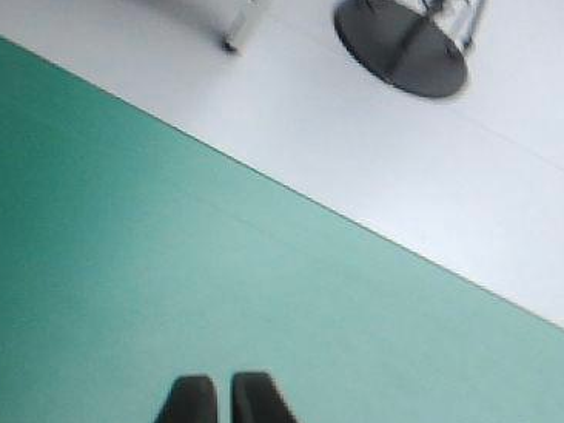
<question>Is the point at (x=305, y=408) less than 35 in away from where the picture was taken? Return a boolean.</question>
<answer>True</answer>
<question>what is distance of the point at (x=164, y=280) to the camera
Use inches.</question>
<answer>Around 17 in.</answer>
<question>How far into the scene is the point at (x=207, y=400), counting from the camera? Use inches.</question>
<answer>Around 4 in.</answer>
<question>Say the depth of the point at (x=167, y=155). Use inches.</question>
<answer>Around 20 in.</answer>
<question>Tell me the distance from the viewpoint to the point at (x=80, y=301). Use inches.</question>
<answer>Around 16 in.</answer>
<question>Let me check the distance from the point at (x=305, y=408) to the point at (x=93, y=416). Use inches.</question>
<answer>Around 5 in.</answer>
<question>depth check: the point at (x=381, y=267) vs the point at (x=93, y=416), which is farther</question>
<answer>The point at (x=381, y=267).</answer>
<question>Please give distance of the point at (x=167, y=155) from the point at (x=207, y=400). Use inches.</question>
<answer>Around 16 in.</answer>
